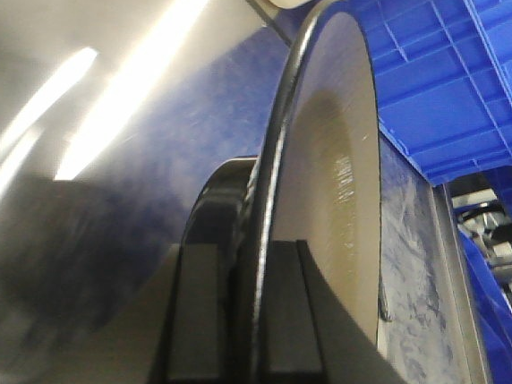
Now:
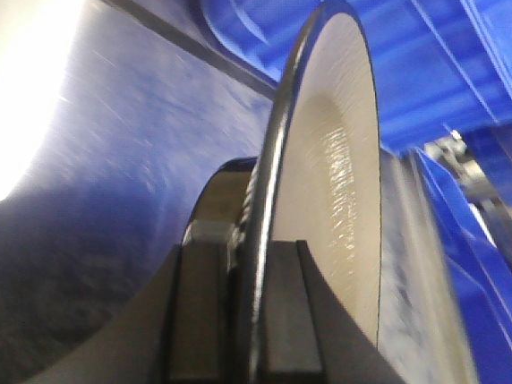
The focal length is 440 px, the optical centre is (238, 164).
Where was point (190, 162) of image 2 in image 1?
hidden
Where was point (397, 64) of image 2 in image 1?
[441, 98]
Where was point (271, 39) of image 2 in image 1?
hidden
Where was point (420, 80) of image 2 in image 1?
[456, 115]
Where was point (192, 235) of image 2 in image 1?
on the gripper
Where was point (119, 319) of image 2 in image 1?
on the gripper
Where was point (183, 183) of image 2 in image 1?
hidden
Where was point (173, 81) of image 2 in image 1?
hidden
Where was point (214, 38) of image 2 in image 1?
hidden
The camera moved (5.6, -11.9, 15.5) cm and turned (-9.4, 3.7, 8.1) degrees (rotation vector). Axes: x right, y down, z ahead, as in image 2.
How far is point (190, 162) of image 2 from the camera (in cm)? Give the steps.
In image 1: hidden, so can't triangulate
Depth by eye ≈ 27.4 cm
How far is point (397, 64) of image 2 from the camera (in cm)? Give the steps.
In image 1: (441, 98)
Lens distortion: small
Corrected for the turn = (441, 98) rotated by (9.4, -3.7, -8.1) degrees = (399, -2)
Parallax in y = -2 - 64 = -66 px
Pixels from centre = -2 - 164 = -166 px
Depth = (focal length * move down - pixels from centre * move ahead) / parallax = (440 * (-11.9) - (-166) * 15.5) / (-66) = (-5236 - (-2573)) / (-66) = -2663 / (-66) = 40.3 cm
